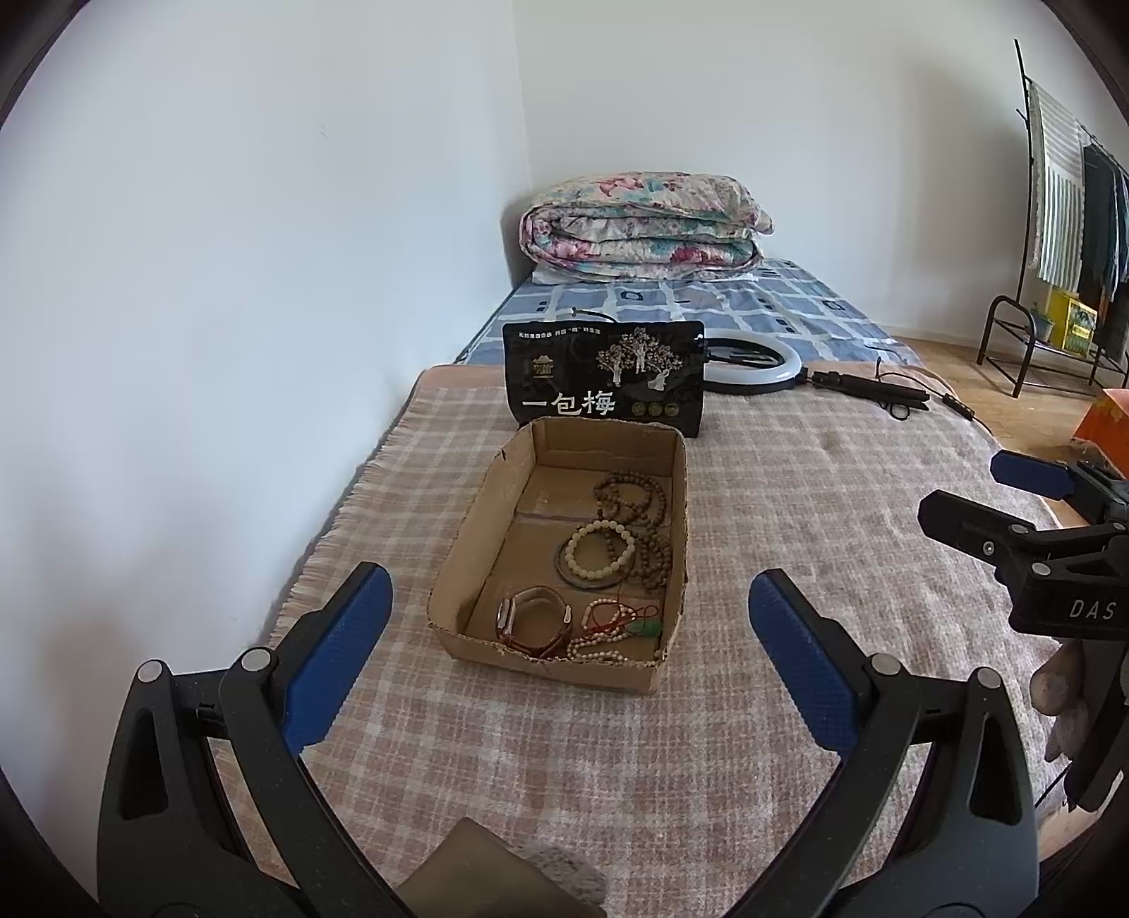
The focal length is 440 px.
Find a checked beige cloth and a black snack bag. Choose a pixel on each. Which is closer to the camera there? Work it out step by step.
Checked beige cloth: at (679, 789), depth ≈ 20.7 cm
Black snack bag: at (629, 371), depth ≈ 49.0 cm
Comparison: 20.7 < 49.0
Answer: checked beige cloth
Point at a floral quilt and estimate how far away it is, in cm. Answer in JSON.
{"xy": [629, 224], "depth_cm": 110.3}
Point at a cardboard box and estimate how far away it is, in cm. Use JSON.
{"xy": [535, 498], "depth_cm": 43.7}
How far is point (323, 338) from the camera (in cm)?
44.0
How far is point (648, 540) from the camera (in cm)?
37.4
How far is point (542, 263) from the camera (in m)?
1.166
